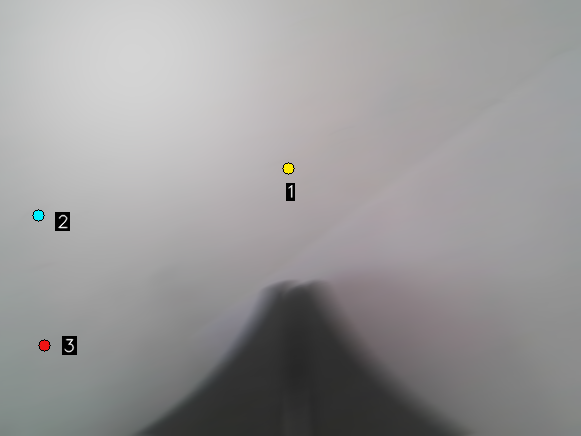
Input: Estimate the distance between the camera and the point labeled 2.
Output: approximately 4.7 inches
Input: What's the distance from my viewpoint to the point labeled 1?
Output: approximately 6.1 inches
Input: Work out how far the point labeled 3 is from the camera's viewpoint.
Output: approximately 4.2 inches
